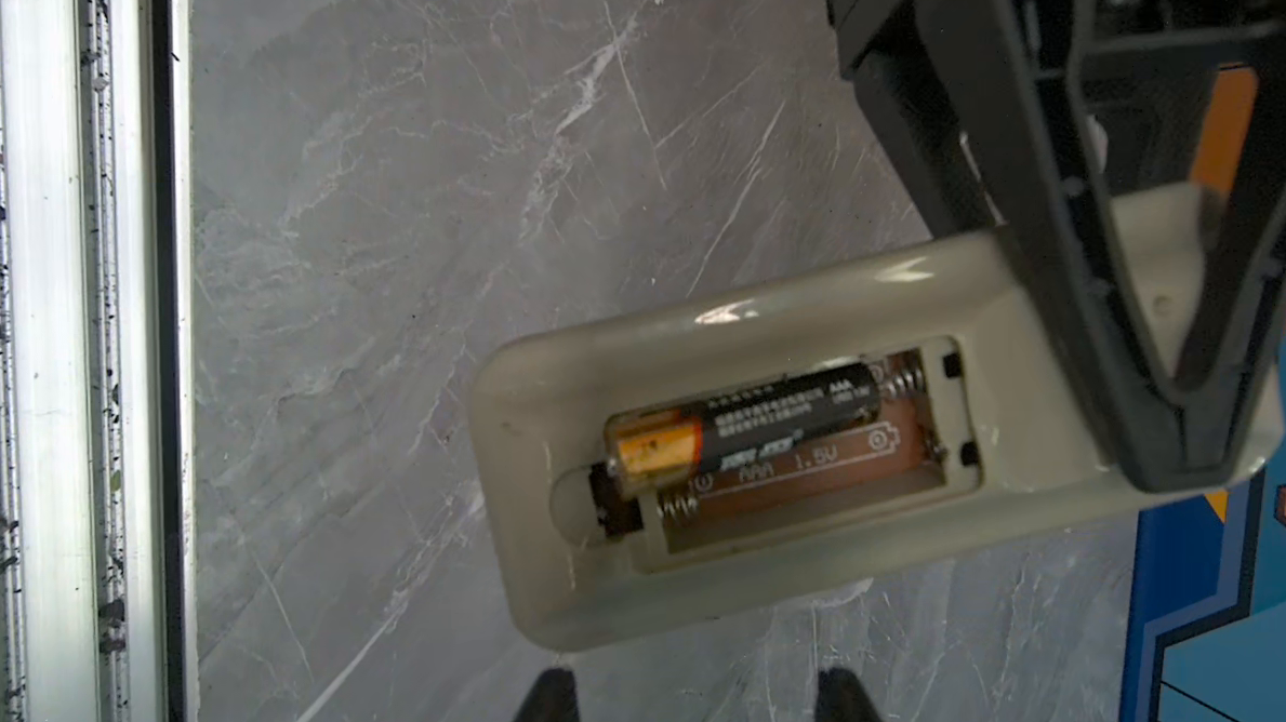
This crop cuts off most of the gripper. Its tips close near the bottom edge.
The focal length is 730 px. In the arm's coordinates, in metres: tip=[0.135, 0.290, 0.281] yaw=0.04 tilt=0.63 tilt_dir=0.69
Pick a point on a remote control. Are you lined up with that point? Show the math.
Remote control: at (820, 451)
Where the gripper would land, going straight down: (619, 612)
Error right in the picture ≈ 0.030 m
Error up in the picture ≈ 0.024 m
Picture right, in the arm's axes = (cos(yaw), sin(yaw)) = (cos(0.04), sin(0.04)) = (0.999, 0.040)
Picture up, in the arm's axes = (-sin(yaw), cos(yaw)) = (-0.040, 0.999)
Move = error right × picture right + error up × picture up = 0.030 × (0.999, 0.040) + 0.024 × (-0.040, 0.999) = (0.029, 0.025) m
Goal = tip + move = (0.135, 0.290) + (0.029, 0.025) = (0.164, 0.315) m
Length of the move = √(0.029² + 0.025²) = 0.038 m
Lined up (within 0.02 m)? 0.038 ≥ 0.02, so no
